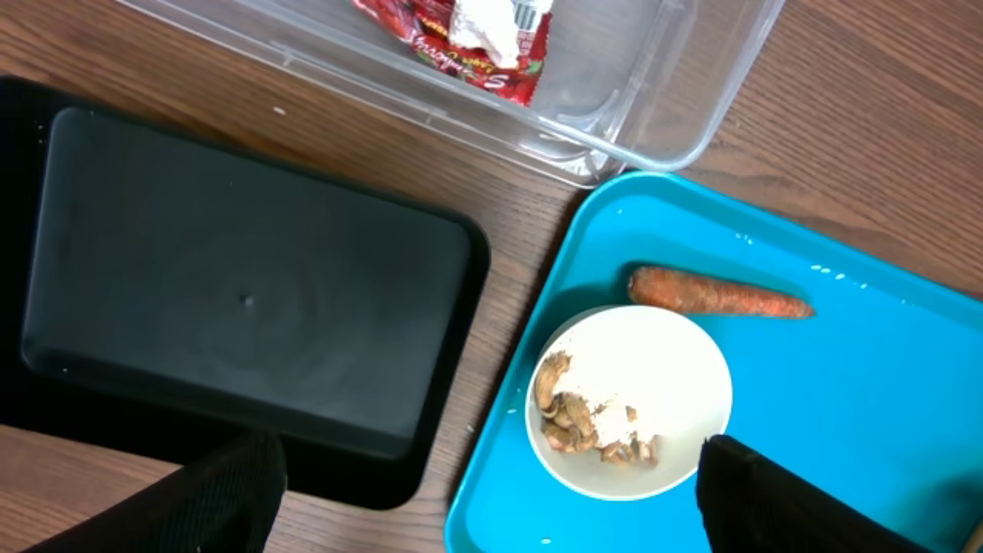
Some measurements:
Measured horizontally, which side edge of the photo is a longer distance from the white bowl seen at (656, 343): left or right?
Left.
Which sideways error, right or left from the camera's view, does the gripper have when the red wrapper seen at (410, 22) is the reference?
Right.
